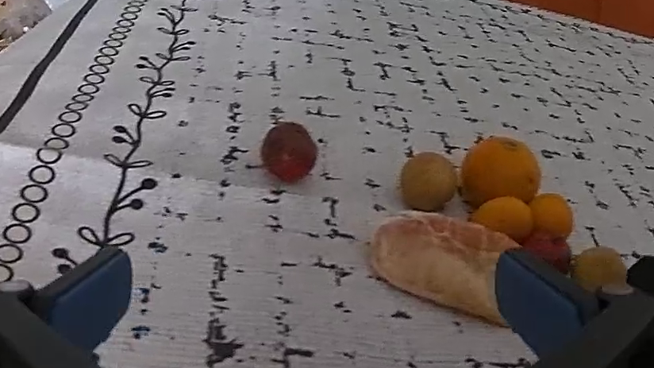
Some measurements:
(1) On screen, relative to the small orange at pixel x=552, y=215, is the red fruit at pixel x=288, y=151 up or down?
Solution: Up.
(2) Which side of the image would the red fruit at pixel x=288, y=151 move toward on its way to the small orange at pixel x=552, y=215, the left or the right?
Solution: Right.
(3) Check this for me: is the red fruit at pixel x=288, y=151 narrower than 1cm?
Solution: Nope.
